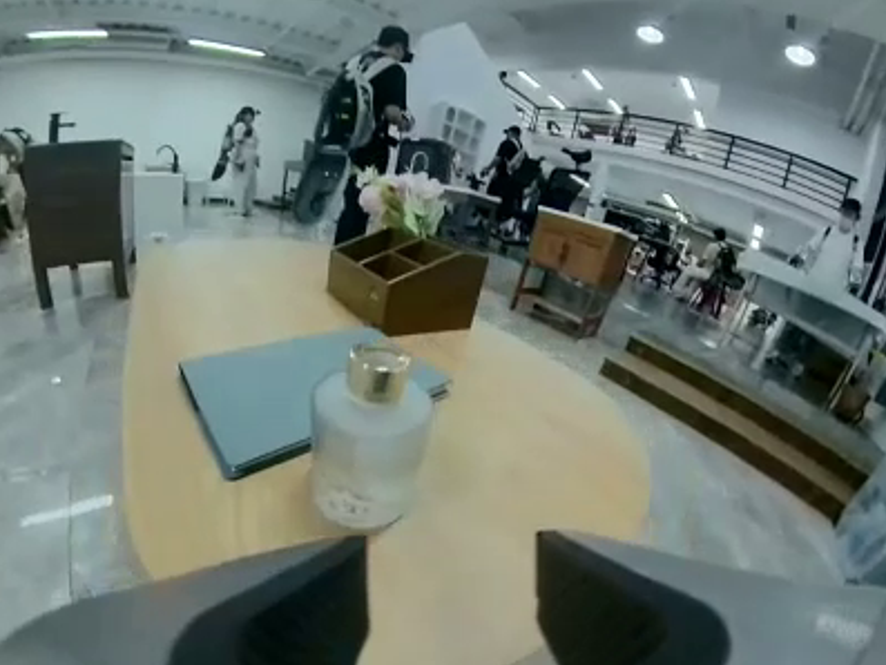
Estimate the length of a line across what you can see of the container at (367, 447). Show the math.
Actual span ~ 5.8 cm
Opposite edges: (313, 426), (425, 448)
Span in the image = sqrt((425 - 313)**2 + (448 - 426)**2) = 114 px
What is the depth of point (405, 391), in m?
0.17
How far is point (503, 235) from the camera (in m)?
3.12
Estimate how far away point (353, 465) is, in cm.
16.0
